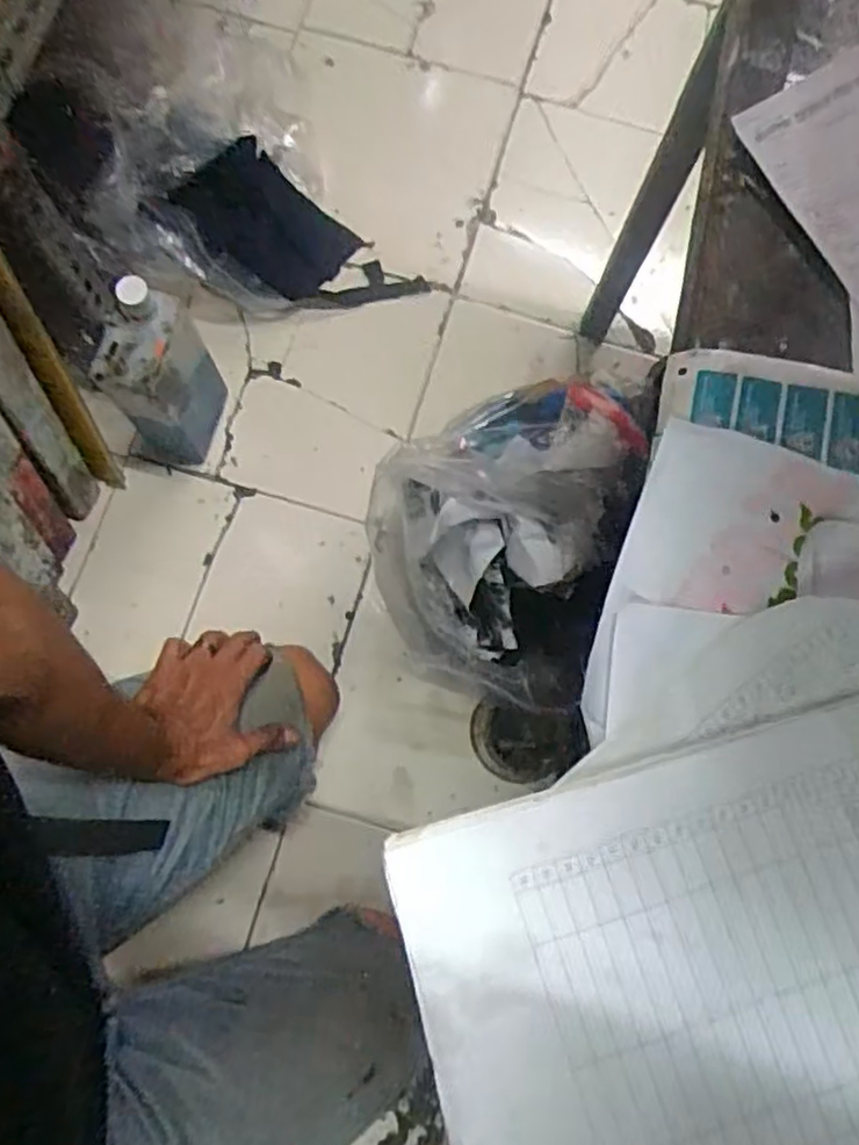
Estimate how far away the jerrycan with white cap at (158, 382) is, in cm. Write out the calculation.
Endpoints: (113, 291), (215, 433)
Actual size ≈ 17.4 cm
Apparent size = √((215 − 113)² + (433 − 291)²) = 175 px
Focal length ≈ 770 px
Depth = focal length × actual size ÷ apparent size = 770 × 17.4 ÷ 175 = 76.6 cm
